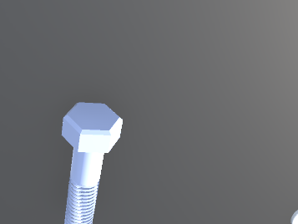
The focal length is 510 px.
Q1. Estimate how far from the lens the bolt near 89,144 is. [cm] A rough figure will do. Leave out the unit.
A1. 18

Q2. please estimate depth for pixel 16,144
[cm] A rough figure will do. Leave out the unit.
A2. 19

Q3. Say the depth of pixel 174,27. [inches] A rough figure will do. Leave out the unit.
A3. 7

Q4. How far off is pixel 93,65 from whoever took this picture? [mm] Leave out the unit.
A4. 179

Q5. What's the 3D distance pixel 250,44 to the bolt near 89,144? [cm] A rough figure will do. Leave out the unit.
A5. 7

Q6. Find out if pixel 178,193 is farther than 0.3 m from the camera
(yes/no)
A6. No

